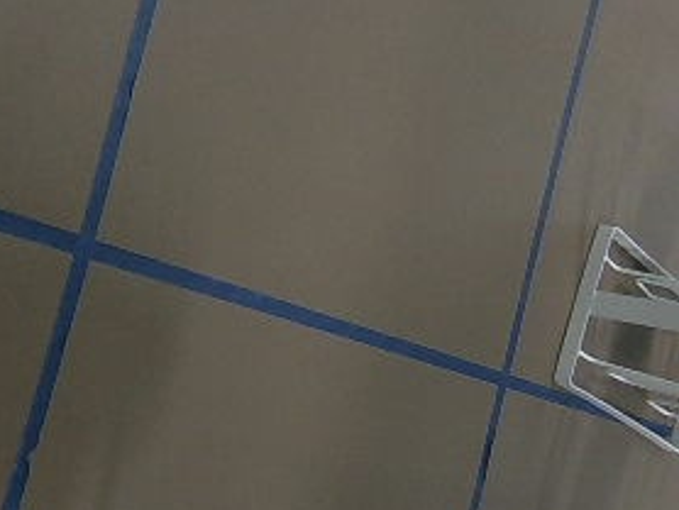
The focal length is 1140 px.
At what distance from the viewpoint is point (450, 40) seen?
741 mm

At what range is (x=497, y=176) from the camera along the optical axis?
800 mm

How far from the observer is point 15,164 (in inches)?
19.95

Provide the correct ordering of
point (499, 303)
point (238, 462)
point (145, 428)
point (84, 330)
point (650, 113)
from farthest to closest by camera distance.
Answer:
1. point (650, 113)
2. point (499, 303)
3. point (238, 462)
4. point (145, 428)
5. point (84, 330)

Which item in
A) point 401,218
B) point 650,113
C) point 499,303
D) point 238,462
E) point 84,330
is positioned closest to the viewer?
point 84,330

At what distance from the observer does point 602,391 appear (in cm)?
94.8

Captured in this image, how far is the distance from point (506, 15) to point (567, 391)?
0.997 feet

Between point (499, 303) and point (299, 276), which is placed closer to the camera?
point (299, 276)

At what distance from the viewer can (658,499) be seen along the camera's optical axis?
1.050 m

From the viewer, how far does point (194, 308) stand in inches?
23.62

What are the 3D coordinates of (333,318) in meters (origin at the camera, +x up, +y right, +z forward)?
(-0.038, -0.004, 0.685)

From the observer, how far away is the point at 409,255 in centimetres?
73.4

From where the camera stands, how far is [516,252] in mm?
830

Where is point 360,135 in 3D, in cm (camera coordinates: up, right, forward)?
(7.2, 1.2, 68.5)

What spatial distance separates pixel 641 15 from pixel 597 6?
0.070 m

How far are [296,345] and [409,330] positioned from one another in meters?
0.106

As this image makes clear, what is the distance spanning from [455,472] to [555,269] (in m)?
0.178

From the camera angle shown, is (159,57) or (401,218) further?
(401,218)

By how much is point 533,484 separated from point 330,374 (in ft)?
0.880

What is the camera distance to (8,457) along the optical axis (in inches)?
20.54

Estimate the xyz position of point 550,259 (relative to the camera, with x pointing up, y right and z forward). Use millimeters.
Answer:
(-3, 157, 866)

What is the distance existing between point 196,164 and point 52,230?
0.094 m

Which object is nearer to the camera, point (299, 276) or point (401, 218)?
point (299, 276)
